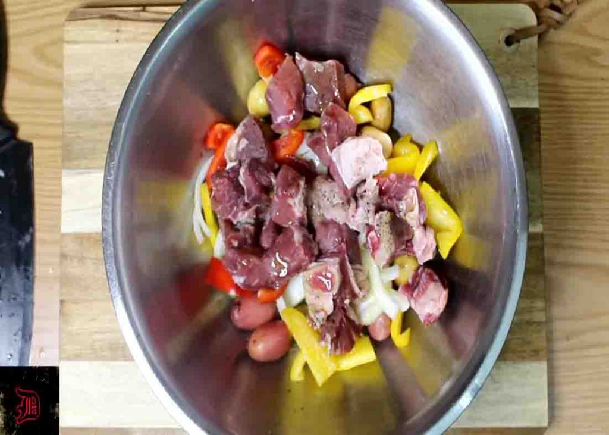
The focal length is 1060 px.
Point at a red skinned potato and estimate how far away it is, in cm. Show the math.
Position in the image: (251, 313)
Edge pixels: (230, 314), (276, 310)
Span in the image = √((276 - 230)² + (314 - 310)²) = 46 px
True span ≈ 3.3 cm
Depth = focal length × true span / span in the image = 1060 × 3.3 / 46 = 76.0 cm
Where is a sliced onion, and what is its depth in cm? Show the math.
Position in the image: (197, 204)
Edge pixels: (198, 243), (207, 157)
Span in the image = √((207 - 198)² + (243 - 157)²) = 86 px
True span ≈ 6.2 cm
Depth = focal length × true span / span in the image = 1060 × 6.2 / 86 = 76.4 cm
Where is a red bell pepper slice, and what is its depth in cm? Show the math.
Position in the image: (217, 162)
Edge pixels: (207, 187), (229, 135)
Span in the image = √((229 - 207)² + (187 - 135)²) = 56 px
True span ≈ 3.9 cm
Depth = focal length × true span / span in the image = 1060 × 3.9 / 56 = 73.8 cm
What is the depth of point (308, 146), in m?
0.754
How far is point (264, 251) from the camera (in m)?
0.736
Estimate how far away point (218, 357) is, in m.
0.733
